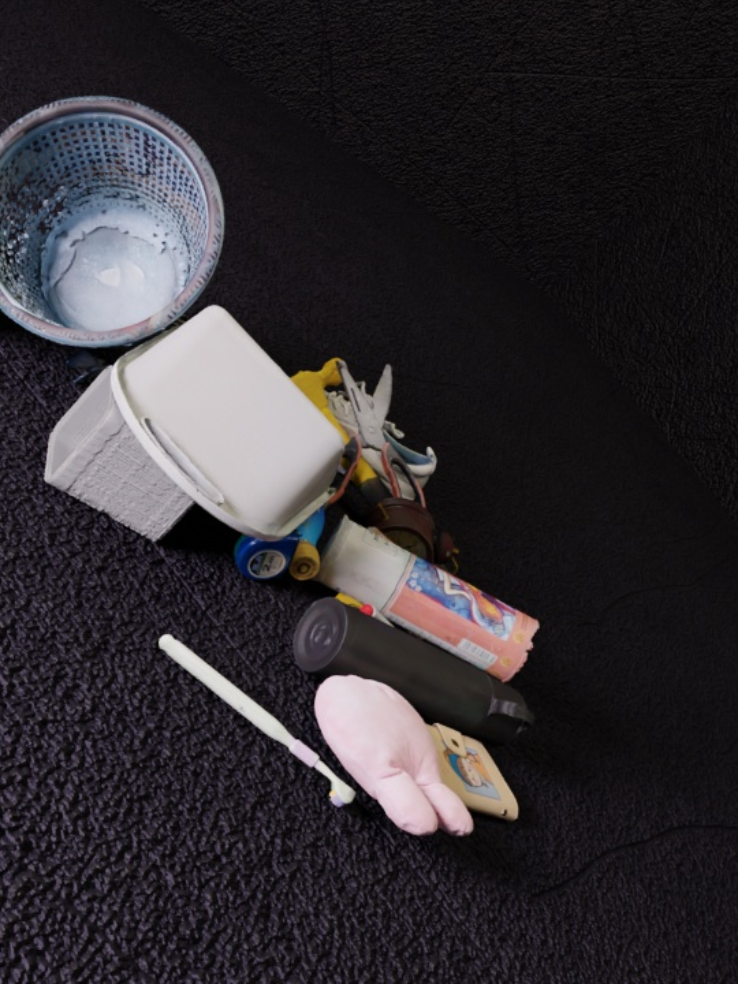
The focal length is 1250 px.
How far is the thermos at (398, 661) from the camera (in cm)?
112.4
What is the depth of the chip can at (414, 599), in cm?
120.6
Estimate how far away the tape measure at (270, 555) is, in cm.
113.1
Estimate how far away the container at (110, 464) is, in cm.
105.9
